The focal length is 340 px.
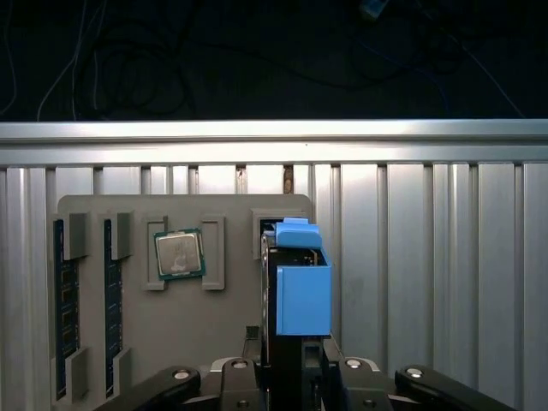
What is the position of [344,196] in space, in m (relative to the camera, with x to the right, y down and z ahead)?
(0.060, -0.012, 0.287)

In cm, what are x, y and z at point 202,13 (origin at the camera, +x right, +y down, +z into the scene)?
(-23.2, -63.9, 109.0)

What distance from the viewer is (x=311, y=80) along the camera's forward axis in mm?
1106

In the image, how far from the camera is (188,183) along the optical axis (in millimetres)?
284

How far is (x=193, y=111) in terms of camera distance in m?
1.10

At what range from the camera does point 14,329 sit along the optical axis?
0.28 m

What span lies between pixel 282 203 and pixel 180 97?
951 mm

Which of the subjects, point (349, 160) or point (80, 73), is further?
point (80, 73)

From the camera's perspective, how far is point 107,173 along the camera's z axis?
0.28 meters

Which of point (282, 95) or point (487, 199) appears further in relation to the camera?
point (282, 95)

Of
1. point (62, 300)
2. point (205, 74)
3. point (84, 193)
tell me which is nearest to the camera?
point (62, 300)

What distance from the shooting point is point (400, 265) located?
28.9cm

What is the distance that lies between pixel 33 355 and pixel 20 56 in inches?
47.85

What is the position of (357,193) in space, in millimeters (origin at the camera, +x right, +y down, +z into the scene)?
(71, -14, 287)

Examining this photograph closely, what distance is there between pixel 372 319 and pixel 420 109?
102.2 cm

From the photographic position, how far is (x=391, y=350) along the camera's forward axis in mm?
289

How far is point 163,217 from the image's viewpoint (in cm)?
26.6

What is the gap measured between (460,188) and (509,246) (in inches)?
2.61

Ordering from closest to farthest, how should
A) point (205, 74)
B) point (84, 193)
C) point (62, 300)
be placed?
1. point (62, 300)
2. point (84, 193)
3. point (205, 74)

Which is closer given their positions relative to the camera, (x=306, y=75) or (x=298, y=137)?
(x=298, y=137)

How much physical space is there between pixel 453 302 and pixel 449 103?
3.399 ft

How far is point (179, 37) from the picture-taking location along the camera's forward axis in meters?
1.09

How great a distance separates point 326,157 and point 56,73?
1.19 metres
